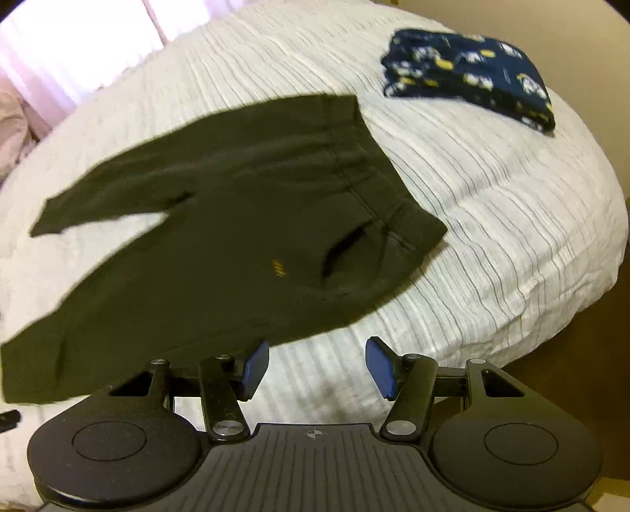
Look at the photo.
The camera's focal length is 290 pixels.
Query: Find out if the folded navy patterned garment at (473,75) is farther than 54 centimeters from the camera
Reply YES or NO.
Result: NO.
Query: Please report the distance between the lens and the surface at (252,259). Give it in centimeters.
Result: It's about 31.6 centimeters away.
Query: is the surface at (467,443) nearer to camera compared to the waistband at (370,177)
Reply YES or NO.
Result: YES.
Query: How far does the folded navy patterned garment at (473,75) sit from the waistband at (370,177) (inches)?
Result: Close to 10.7 inches.
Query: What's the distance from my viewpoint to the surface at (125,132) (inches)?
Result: 24.5 inches or so.
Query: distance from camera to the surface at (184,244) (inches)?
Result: About 13.9 inches from the camera.
